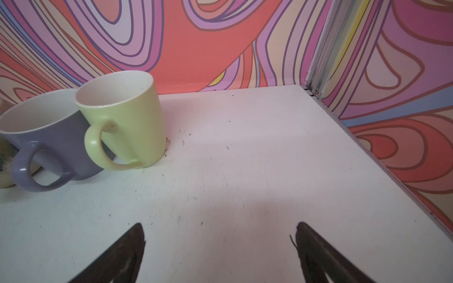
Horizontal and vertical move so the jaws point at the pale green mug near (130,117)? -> Left: 97 millimetres / up: 33 millimetres.
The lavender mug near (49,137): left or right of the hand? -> Left.
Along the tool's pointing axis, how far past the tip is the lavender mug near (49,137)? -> Approximately 86 millimetres.
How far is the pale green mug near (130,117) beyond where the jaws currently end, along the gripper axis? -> Approximately 101 millimetres.
